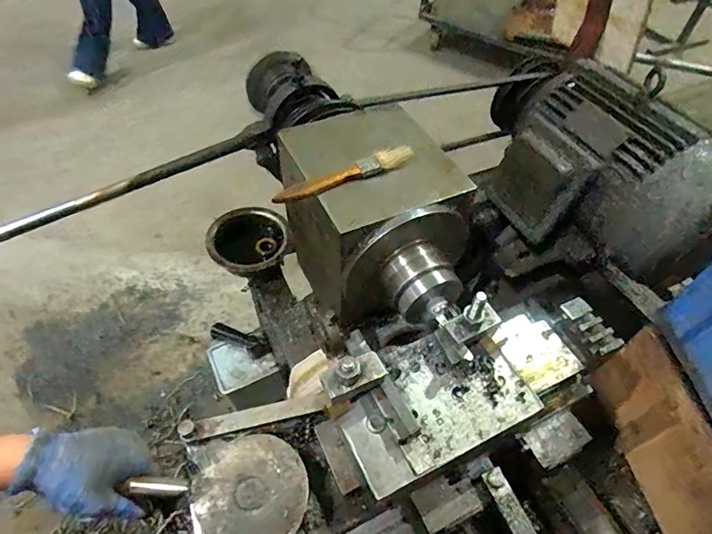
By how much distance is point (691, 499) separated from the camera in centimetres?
48.4

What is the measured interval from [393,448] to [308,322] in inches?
13.02

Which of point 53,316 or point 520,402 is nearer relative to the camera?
point 520,402

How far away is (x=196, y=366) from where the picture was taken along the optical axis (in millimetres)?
1464

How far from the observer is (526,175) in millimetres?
621

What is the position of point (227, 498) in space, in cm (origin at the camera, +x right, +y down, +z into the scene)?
(-11.1, 20.0, 39.2)

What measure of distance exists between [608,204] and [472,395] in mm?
329

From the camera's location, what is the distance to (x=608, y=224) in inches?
22.96

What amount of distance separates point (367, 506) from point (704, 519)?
361 millimetres

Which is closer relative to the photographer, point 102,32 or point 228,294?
point 228,294

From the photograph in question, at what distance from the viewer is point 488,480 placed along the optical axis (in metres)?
0.42

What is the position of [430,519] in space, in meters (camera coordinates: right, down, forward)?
(0.068, 0.229, 0.410)

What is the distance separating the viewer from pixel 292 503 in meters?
0.39

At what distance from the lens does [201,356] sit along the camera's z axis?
58.79 inches

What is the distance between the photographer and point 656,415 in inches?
20.24

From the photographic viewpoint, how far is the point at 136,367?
145.9 cm

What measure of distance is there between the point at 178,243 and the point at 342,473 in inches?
65.36

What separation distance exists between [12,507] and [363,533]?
1105mm

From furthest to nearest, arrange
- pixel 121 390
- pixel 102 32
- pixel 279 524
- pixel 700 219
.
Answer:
pixel 102 32
pixel 121 390
pixel 700 219
pixel 279 524

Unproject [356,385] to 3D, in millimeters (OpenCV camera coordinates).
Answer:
(0, 101, 386)

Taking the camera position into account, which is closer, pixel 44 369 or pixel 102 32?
pixel 44 369

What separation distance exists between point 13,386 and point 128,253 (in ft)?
2.03

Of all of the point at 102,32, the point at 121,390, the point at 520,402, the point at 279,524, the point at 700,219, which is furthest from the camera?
the point at 102,32
